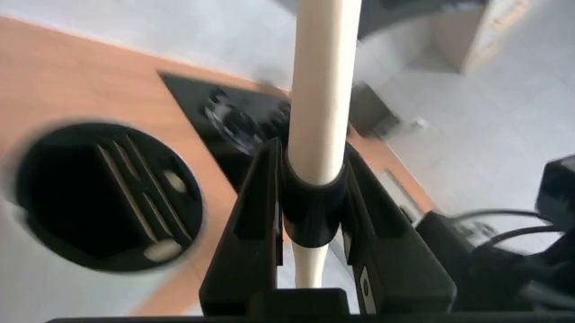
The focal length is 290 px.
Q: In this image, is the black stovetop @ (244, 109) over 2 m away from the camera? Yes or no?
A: No.
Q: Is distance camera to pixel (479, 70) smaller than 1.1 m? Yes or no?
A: No.
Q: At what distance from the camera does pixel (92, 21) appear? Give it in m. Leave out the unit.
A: 0.63
